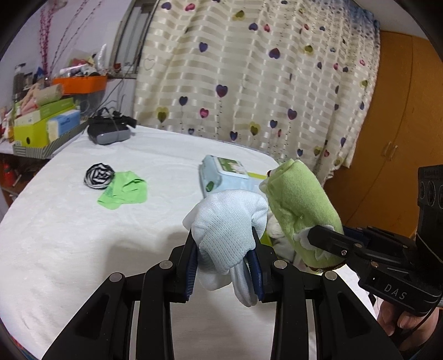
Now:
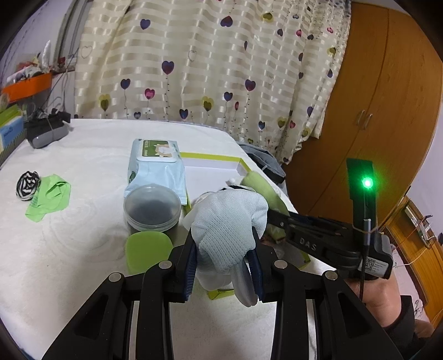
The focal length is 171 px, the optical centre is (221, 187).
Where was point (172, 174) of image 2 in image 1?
[245, 187]
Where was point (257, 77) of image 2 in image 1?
[299, 107]
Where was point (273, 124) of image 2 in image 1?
[310, 152]
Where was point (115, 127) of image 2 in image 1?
[178, 139]
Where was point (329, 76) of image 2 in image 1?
[361, 108]
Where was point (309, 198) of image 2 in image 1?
hidden
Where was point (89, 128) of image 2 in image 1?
[152, 136]
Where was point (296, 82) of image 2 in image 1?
[332, 113]
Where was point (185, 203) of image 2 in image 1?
hidden
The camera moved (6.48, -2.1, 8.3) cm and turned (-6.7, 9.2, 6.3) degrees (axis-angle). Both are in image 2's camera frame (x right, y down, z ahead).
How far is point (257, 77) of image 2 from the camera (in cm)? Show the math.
Match in image 1: (299, 107)
Lens distortion: too large to triangulate
Estimated depth ≈ 74.0 cm
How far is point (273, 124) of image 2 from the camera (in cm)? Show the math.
Match in image 1: (310, 152)
Lens distortion: too large to triangulate
Estimated depth ≈ 93.6 cm
